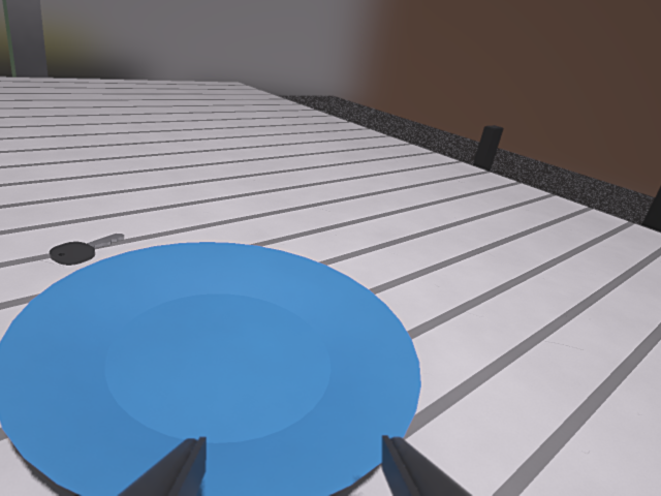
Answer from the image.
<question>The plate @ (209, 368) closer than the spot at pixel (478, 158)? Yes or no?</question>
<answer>yes</answer>
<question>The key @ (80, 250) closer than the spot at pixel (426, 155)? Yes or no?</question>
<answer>yes</answer>
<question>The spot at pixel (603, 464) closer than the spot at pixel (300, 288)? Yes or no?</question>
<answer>yes</answer>
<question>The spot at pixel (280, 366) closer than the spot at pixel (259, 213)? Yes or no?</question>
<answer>yes</answer>
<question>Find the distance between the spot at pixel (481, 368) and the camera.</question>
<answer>Its depth is about 269 mm.</answer>
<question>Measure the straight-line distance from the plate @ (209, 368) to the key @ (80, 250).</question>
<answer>Roughly 143 mm.</answer>
